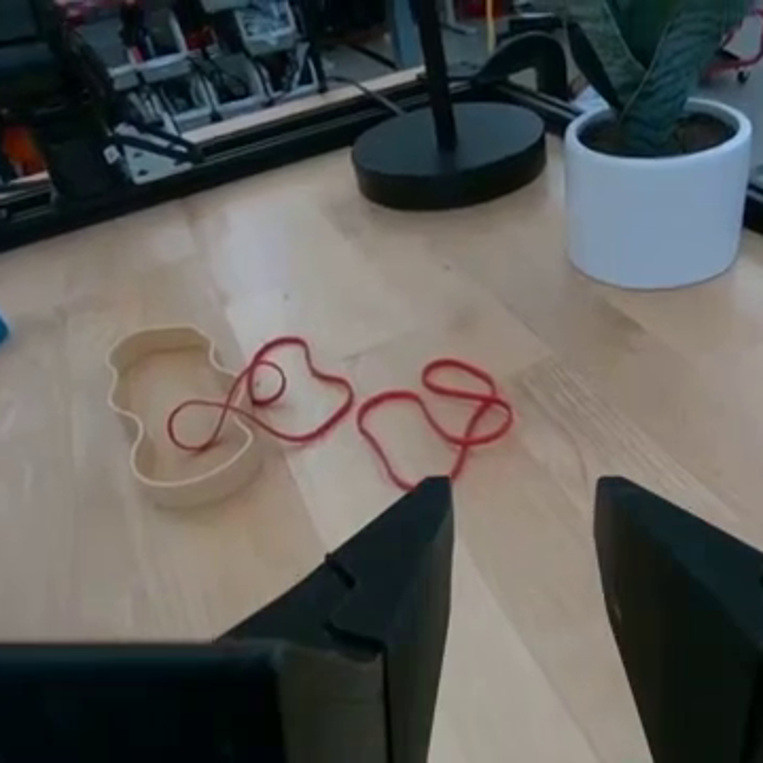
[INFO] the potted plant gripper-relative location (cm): right by 9.6, up by 4.6, forward by 29.0
